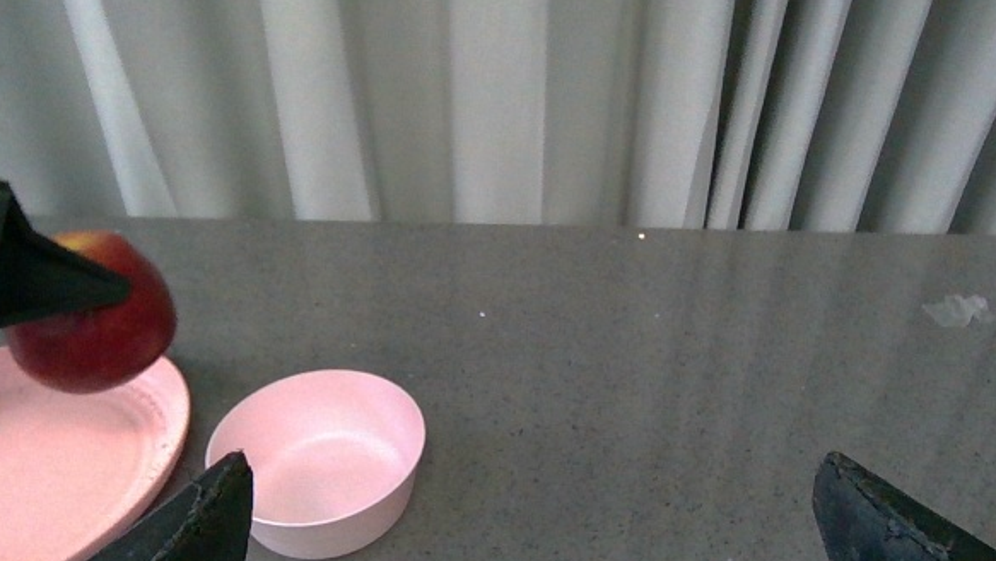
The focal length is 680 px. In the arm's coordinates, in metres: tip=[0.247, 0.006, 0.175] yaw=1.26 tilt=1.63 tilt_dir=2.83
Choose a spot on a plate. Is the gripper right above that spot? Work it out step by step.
Plate: pixel (41, 472)
Where the gripper would land: below the picture
Offset right in the picture ≈ -0.285 m
Offset up in the picture ≈ 0.251 m
Picture right, in the arm's axes = (cos(yaw), sin(yaw)) = (cos(1.26), sin(1.26)) = (0.306, 0.952)
Picture up, in the arm's axes = (-sin(yaw), cos(yaw)) = (-0.952, 0.306)
Move = offset right × picture right + offset up × picture up = -0.285 × (0.306, 0.952) + 0.251 × (-0.952, 0.306) = (-0.326, -0.195) m
Goal = tip + move = (0.247, 0.006) + (-0.326, -0.195) = (-0.079, -0.189) m
Distance to move = √((-0.326)² + (-0.195)²) = 0.380 m
Lined up (within 0.02 m)? 0.380 ≥ 0.02, so no
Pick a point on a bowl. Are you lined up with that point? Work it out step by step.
Bowl: pixel (330, 440)
Where the gripper would land: below the picture
Offset right in the picture ≈ -0.112 m
Offset up in the picture ≈ 0.282 m
Picture right, in the arm's axes = (cos(yaw), sin(yaw)) = (cos(1.26), sin(1.26)) = (0.306, 0.952)
Picture up, in the arm's axes = (-sin(yaw), cos(yaw)) = (-0.952, 0.306)
Move = offset right × picture right + offset up × picture up = -0.112 × (0.306, 0.952) + 0.282 × (-0.952, 0.306) = (-0.303, -0.020) m
Goal = tip + move = (0.247, 0.006) + (-0.303, -0.020) = (-0.056, -0.014) m
Distance to move = √((-0.303)² + (-0.020)²) = 0.304 m
Lined up (within 0.02 m)? 0.304 ≥ 0.02, so no
